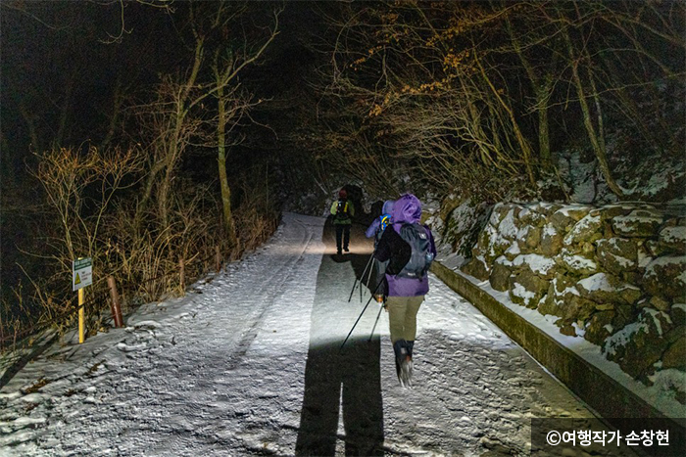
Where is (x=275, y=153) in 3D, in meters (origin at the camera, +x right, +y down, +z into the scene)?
(-7.34, -8.25, 40.34)

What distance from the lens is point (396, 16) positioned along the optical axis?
9.05 m

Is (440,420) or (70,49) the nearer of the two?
(440,420)

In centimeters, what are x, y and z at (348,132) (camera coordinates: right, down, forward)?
(34, -611, 2345)

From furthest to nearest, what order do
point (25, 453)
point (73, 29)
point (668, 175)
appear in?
point (73, 29)
point (668, 175)
point (25, 453)

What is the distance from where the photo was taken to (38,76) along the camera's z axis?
57.7 ft

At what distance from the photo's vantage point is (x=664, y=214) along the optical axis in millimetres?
4789

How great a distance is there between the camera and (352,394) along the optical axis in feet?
14.1

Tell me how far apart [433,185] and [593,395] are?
15.2 metres

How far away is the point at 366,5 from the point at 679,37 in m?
6.90

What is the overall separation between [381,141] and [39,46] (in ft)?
56.5

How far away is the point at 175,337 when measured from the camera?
242 inches

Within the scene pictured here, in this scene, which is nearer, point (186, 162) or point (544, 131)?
point (544, 131)

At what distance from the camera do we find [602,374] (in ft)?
13.0

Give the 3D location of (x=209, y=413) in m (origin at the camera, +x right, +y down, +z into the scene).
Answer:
(-1.44, 1.99, 3.97)

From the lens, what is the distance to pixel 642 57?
411 inches

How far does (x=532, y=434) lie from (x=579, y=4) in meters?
7.92

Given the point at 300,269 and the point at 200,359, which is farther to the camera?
the point at 300,269

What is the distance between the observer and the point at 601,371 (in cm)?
402

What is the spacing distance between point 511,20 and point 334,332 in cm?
866

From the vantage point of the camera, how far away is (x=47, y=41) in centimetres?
1684

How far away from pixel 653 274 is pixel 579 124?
11.0 metres

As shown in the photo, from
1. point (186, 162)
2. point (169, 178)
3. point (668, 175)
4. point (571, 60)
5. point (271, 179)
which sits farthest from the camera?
point (271, 179)
